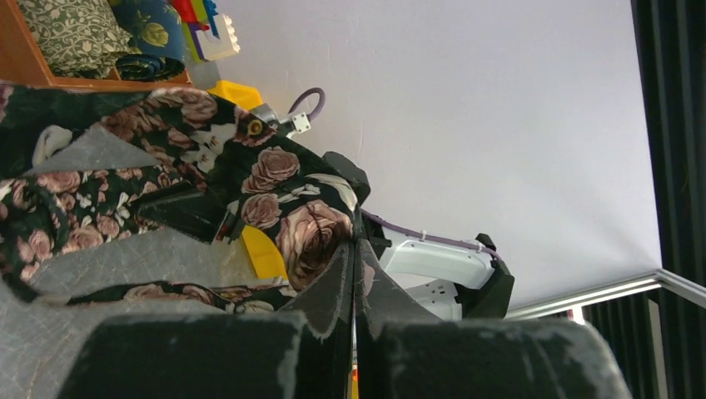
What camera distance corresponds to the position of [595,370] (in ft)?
0.100

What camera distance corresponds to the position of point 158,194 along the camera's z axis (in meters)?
0.390

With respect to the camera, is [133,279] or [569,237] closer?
[133,279]

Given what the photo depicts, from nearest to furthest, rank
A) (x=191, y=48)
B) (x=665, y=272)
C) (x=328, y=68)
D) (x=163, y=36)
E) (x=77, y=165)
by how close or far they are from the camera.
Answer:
(x=77, y=165) < (x=163, y=36) < (x=191, y=48) < (x=328, y=68) < (x=665, y=272)

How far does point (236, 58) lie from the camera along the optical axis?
0.799 meters

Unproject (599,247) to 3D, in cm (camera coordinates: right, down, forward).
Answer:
(63.6, 12.4, 94.0)

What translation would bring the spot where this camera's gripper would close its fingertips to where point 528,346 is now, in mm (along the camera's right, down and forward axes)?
(17, -6, -117)

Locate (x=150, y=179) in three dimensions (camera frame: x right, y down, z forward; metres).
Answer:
(-0.235, -0.023, 0.403)

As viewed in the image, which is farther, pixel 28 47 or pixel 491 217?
pixel 491 217

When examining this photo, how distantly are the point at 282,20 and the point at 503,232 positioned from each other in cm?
73.1

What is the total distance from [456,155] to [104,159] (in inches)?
28.05

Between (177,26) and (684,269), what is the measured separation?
126.8 cm

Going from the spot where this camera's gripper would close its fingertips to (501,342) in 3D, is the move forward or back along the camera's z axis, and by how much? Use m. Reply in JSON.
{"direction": "back", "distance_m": 0.117}

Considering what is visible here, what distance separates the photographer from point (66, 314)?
0.892 feet

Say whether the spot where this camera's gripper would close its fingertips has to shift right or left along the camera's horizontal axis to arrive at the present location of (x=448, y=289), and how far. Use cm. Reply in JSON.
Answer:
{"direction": "right", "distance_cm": 14.7}

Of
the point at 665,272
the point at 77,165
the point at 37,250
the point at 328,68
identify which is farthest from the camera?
the point at 665,272

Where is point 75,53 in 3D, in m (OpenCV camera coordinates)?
(-0.211, -0.109, 0.265)

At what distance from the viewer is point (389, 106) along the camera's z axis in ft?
2.748

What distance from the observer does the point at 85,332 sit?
28.4 centimetres

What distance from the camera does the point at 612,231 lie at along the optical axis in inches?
36.70

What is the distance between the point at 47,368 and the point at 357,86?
0.722 m

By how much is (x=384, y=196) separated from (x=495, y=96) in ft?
1.153

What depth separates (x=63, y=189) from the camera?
0.287 meters

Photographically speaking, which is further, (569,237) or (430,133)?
(569,237)

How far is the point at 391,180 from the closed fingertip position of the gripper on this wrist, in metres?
0.736

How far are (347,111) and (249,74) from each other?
236 mm

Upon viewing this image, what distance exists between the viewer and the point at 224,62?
2.619ft
